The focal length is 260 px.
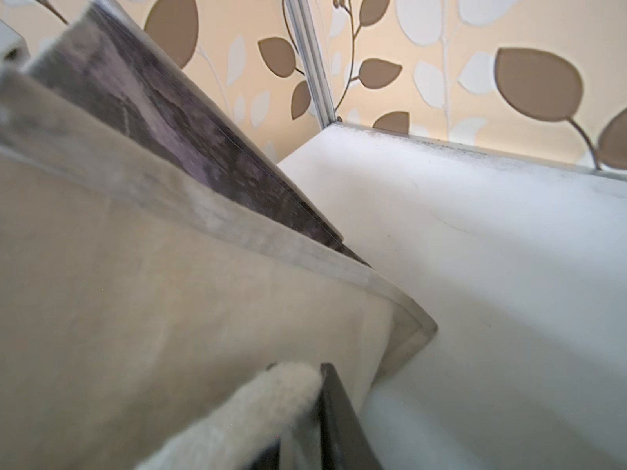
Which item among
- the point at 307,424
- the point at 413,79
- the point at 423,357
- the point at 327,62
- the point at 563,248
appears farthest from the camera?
the point at 327,62

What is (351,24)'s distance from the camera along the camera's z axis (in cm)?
49.0

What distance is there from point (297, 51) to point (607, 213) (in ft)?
1.950

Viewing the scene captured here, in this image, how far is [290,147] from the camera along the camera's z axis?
685mm

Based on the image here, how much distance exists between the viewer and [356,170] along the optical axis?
0.480m

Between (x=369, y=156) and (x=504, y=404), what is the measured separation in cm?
38.8

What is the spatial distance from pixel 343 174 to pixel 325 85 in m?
0.283

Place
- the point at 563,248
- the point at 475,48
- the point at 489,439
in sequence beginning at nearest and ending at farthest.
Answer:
the point at 489,439 < the point at 563,248 < the point at 475,48

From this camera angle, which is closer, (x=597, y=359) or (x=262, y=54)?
(x=597, y=359)

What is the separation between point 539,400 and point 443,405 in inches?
2.62

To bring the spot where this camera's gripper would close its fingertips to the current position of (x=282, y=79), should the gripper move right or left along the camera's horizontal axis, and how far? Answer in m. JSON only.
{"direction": "left", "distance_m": 0.067}

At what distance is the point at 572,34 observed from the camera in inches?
11.56

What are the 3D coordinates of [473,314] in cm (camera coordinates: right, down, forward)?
(15.3, 7.2, 26.5)

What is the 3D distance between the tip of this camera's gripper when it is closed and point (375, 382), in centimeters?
18.6

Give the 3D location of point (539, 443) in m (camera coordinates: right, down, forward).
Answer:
(0.158, 0.137, 0.196)

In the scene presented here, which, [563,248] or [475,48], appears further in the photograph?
[475,48]

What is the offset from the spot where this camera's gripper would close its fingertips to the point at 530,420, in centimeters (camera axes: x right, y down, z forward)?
(16.4, 8.0, 10.9)

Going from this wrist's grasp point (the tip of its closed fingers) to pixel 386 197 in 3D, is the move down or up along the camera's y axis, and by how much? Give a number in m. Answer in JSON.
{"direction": "up", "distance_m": 0.102}

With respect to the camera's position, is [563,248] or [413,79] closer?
[563,248]

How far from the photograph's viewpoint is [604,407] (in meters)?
0.198

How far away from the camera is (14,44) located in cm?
18.6

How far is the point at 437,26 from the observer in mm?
385

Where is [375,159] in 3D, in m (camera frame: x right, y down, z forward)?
(0.112, -0.130, 0.488)

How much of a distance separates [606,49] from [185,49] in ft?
1.926

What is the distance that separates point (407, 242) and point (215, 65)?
480mm

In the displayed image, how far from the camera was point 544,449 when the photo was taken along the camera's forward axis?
0.193 metres

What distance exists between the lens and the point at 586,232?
0.284 meters
